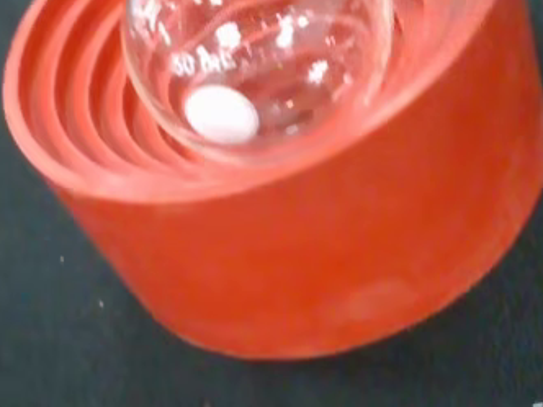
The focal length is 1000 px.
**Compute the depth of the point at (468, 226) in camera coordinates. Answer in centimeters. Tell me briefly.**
Looking through the camera, the point at (468, 226) is about 17.6 cm away.

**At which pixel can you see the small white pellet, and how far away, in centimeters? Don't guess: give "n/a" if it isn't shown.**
(219, 113), 16.8 cm

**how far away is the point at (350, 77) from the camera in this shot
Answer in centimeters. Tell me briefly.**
The point at (350, 77) is at a depth of 16.9 cm.

